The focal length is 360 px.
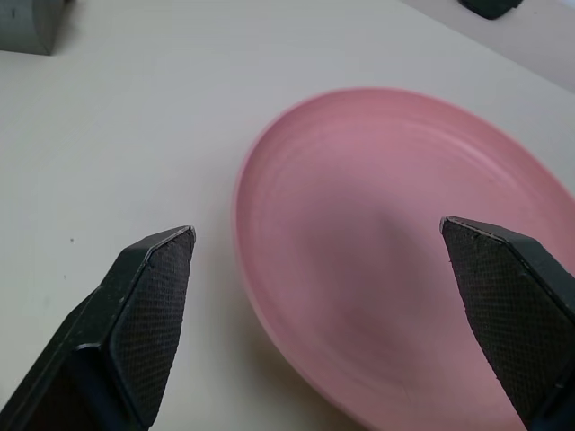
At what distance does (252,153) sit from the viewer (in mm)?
168

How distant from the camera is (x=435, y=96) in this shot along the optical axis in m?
0.274

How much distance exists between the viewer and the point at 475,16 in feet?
1.219

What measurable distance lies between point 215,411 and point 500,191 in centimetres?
20.8

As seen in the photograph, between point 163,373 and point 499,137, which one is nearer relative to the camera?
point 163,373

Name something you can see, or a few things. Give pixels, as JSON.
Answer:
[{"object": "pink plate", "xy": [404, 233]}]

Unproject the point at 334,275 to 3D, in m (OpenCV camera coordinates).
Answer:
(0.024, 0.028, 0.166)

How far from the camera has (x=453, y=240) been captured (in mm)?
98

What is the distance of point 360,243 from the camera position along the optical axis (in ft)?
0.590

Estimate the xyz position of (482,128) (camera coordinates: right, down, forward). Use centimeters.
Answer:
(12.7, -5.5, 22.4)

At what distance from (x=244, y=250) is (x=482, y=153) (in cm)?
17.5

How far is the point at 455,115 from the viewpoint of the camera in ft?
0.734

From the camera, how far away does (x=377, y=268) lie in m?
0.171

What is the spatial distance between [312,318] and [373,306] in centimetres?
2.9

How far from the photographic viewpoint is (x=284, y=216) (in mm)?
176

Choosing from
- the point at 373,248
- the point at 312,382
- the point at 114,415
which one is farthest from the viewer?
the point at 373,248

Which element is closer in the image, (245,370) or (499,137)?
(245,370)

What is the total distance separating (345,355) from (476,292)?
7.2cm
